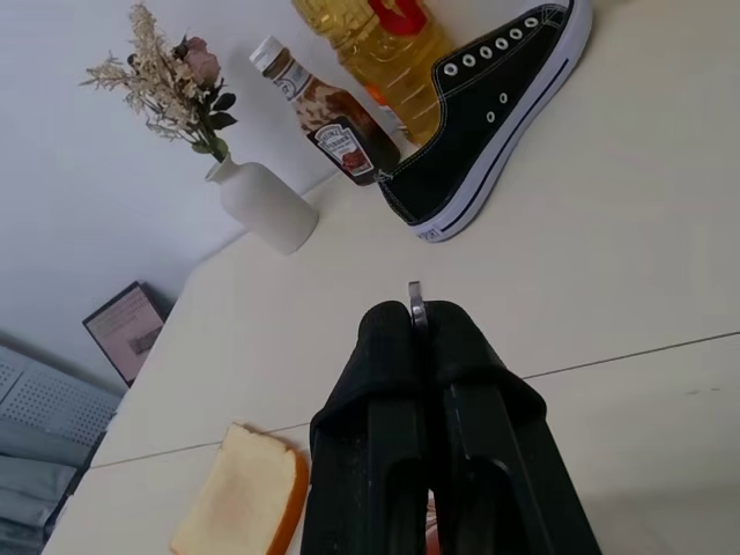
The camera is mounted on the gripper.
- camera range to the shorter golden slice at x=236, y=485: 36 cm
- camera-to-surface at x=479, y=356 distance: 7 cm
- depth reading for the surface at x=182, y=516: 41 cm
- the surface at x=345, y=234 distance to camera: 52 cm
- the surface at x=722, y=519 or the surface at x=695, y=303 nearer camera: the surface at x=722, y=519
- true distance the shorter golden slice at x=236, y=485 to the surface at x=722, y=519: 31 cm
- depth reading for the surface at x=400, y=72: 45 cm
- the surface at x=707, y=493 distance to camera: 17 cm
